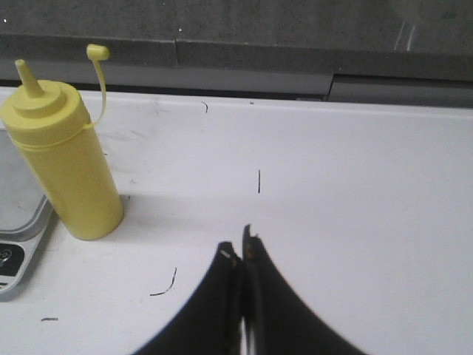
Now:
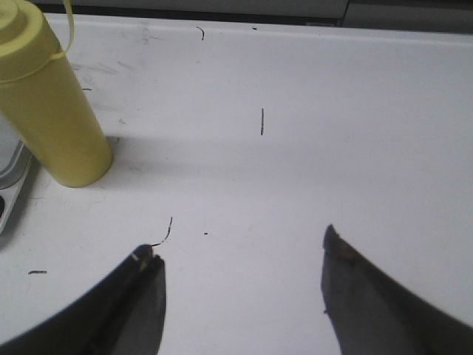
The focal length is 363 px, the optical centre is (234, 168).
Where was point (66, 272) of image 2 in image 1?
[76, 319]
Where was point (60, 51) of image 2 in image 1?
[90, 122]
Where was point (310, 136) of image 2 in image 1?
[302, 195]
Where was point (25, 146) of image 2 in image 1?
[48, 201]
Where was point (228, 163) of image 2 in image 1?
[227, 219]
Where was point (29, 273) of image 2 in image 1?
[41, 320]
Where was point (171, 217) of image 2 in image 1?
[175, 268]
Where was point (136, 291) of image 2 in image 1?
on the gripper
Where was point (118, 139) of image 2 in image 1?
[129, 197]
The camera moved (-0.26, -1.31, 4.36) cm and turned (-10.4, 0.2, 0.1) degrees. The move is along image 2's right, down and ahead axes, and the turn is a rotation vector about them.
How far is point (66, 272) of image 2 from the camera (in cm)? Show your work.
Match in image 1: (76, 319)
Lens distortion: small
With the camera's turn undone = (76, 319) rotated by (10.4, -0.2, -0.1) degrees = (84, 247)
Parallax in y = 247 - 272 = -25 px
Pixels from centre = 247 - 168 = 79 px
Depth = (focal length * move down - pixels from centre * move ahead) / parallax = (363 * (-1.31) - 79 * 4.36) / (-25) = (-475.53 - 344.44) / (-25) = -819.97 / (-25) = 32.8 cm
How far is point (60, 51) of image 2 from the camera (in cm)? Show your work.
Match in image 1: (90, 122)
Lens distortion: small
With the camera's turn undone = (90, 122) rotated by (10.4, -0.2, -0.1) degrees = (82, 53)
Parallax in x = 82 - 60 = 22 px
Pixels from centre = 82 - 234 = -152 px
Depth = (focal length * move right - pixels from centre * move ahead) / parallax = (363 * (-0.26) - (-152) * 4.36) / 22 = (-94.38 - (-662.72)) / 22 = 568.34 / 22 = 25.8 cm
